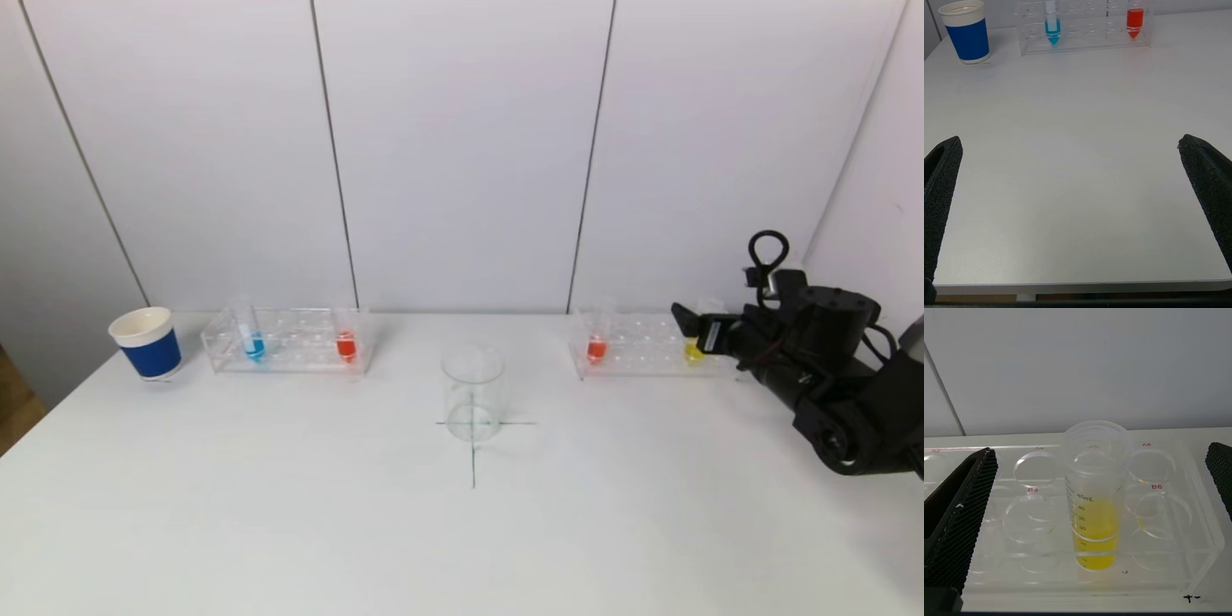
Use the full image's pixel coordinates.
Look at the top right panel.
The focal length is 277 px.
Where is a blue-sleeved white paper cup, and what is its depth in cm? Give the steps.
Position in the image: (965, 32)
Endpoints: (948, 34), (987, 29)
Apparent size = sqrt((987 - 948)**2 + (34 - 29)**2) = 39 px
Physical size ~ 6.7 cm
Depth = focal length * physical size / apparent size = 277 * 6.7 / 39 = 47.6 cm
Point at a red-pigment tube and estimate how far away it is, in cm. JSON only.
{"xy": [1135, 21], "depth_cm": 48.0}
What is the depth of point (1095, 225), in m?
0.238
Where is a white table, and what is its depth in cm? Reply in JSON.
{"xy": [1059, 171], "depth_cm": 28.9}
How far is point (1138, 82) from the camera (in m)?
0.405
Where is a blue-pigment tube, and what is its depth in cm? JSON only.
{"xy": [1052, 26], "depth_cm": 49.8}
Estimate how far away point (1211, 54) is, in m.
0.450
